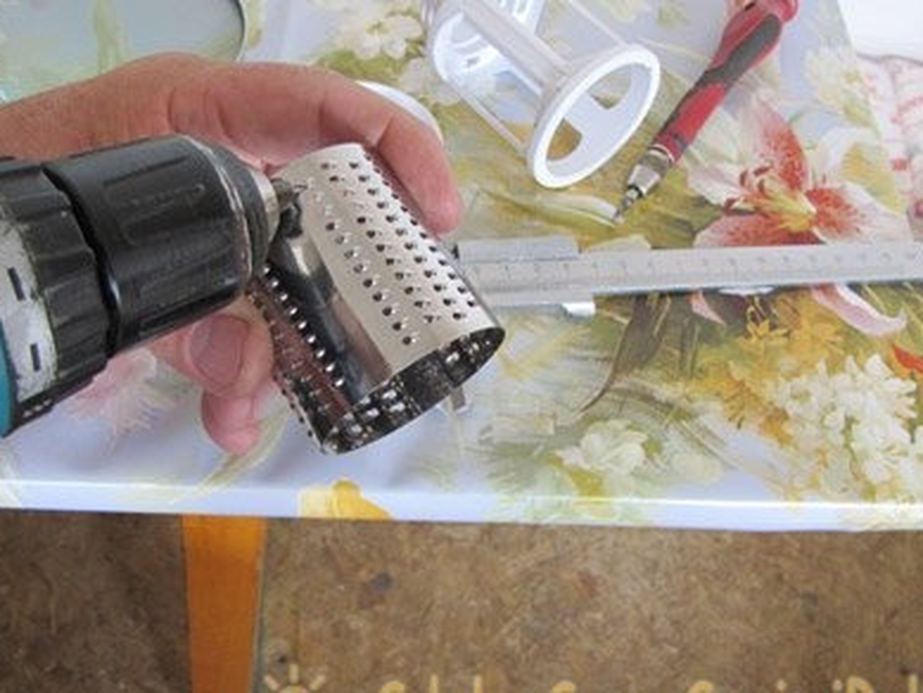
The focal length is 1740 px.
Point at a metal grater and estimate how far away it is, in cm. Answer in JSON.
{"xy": [366, 304], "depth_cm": 42.4}
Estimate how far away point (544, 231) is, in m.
0.540
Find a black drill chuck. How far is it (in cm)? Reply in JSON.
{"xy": [134, 245], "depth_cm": 39.1}
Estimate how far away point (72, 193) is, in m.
0.390
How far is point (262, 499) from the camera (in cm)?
49.3
